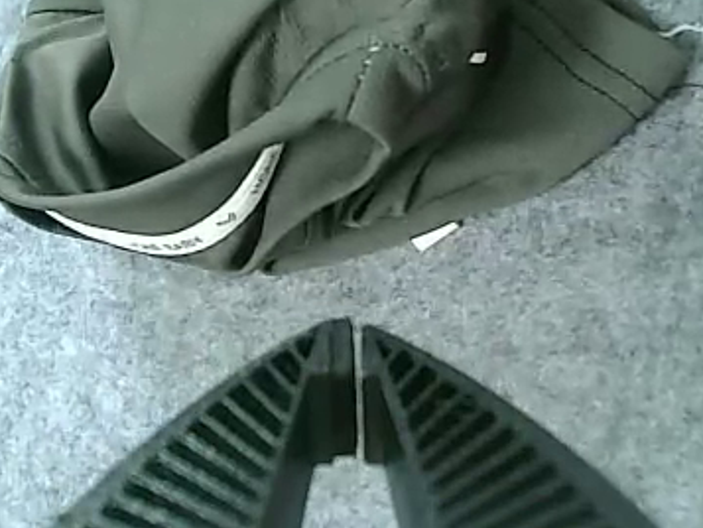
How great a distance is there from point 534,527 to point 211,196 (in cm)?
13.1

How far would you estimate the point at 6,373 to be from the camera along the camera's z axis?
30.6cm

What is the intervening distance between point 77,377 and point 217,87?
0.136 m

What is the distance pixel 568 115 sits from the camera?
213 millimetres

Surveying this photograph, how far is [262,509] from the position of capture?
9.5cm

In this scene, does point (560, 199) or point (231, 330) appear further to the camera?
point (231, 330)

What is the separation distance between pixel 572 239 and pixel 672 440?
53mm

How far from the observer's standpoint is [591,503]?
0.092m

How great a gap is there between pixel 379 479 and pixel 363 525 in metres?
0.013

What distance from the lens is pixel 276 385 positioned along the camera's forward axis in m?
0.117

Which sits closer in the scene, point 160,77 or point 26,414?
point 160,77

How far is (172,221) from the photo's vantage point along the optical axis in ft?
0.694

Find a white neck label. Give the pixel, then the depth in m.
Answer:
(162, 241), 0.219 m

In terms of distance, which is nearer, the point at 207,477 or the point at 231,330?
the point at 207,477

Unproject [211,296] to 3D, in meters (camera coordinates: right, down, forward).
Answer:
(-0.042, 0.010, 0.273)

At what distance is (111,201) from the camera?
0.211 metres

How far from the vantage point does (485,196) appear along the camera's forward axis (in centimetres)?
22.7

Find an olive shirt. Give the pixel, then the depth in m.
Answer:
[290,16], 0.182 m

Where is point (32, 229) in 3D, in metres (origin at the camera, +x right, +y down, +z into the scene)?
(-0.107, -0.012, 0.308)
